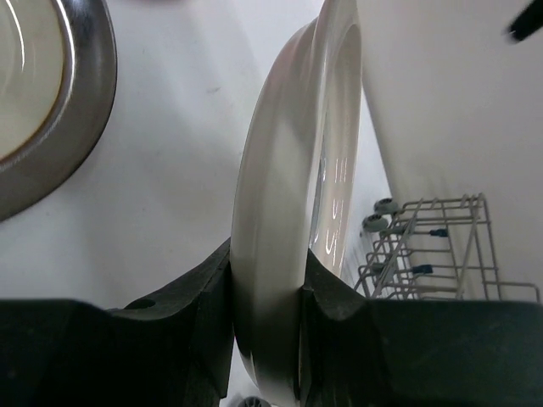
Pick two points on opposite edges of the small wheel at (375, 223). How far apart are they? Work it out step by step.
Real size ≈ 3.6 cm
Edge pixels: (363, 223), (388, 223)
Size in the image = 388 − 363 = 25 px
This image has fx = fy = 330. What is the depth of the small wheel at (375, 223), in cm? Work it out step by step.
Distance from the camera = focal length × real size ÷ size in the image = 330 × 3.6 ÷ 25 = 47.5 cm
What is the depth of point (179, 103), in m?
0.280
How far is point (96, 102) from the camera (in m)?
0.203
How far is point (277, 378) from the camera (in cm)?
9.5
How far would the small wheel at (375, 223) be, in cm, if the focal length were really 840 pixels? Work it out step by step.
Distance from the camera = focal length × real size ÷ size in the image = 840 × 3.6 ÷ 25 = 121.0 cm
